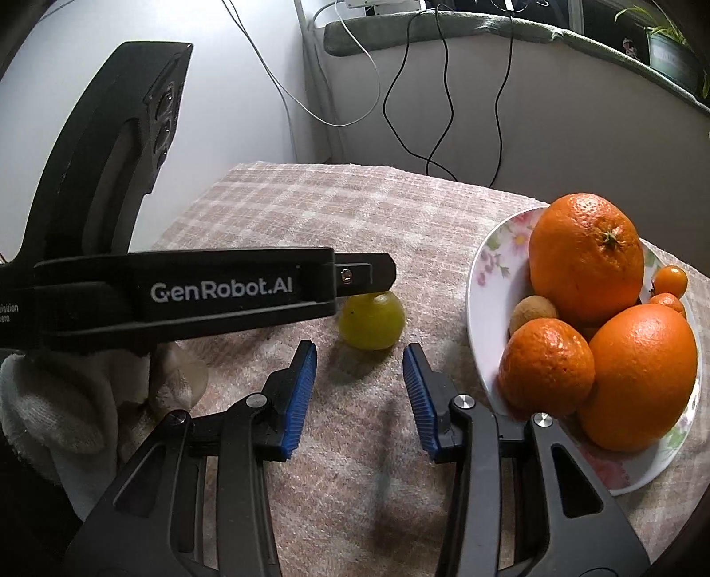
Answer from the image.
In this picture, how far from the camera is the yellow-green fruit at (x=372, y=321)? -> 13.2 centimeters, roughly.
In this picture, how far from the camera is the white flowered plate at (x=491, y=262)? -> 13.5 centimeters, roughly.
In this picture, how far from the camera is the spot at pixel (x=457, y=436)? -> 6.7 centimeters, roughly.
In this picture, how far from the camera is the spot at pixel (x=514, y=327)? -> 11.3 centimeters, roughly.
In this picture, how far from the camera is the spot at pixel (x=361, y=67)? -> 40.3 centimeters, roughly.
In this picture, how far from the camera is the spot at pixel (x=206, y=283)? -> 5.1 centimeters, roughly.
